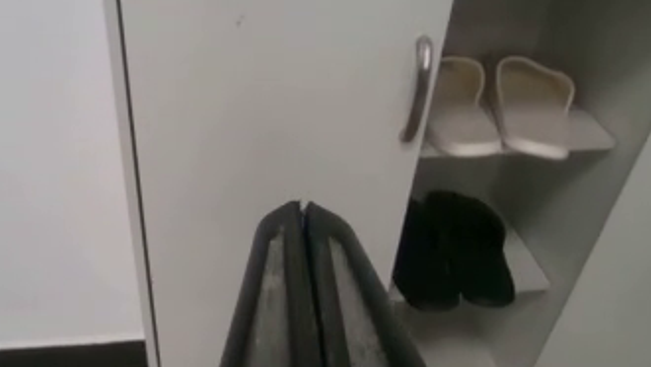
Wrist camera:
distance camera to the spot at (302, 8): 48.3 cm
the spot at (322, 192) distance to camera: 58.5 cm
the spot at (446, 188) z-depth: 100.6 cm
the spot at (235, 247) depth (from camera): 59.6 cm
